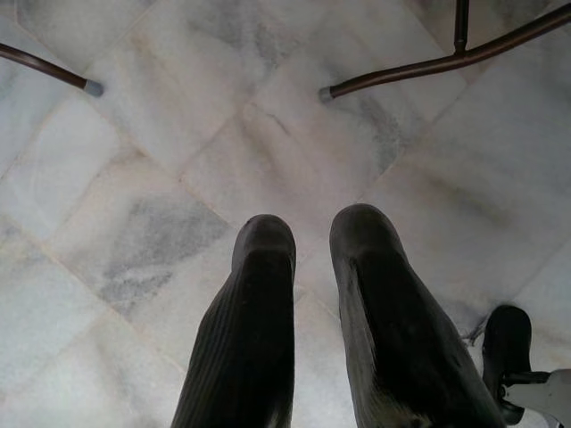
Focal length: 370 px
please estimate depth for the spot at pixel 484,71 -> 67.3 centimeters
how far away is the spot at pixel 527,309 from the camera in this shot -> 62.8 centimeters
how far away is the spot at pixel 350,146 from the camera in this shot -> 66.0 centimeters
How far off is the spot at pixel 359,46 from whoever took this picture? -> 67.9 centimeters
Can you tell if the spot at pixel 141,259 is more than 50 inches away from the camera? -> no
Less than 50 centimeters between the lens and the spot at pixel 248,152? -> no
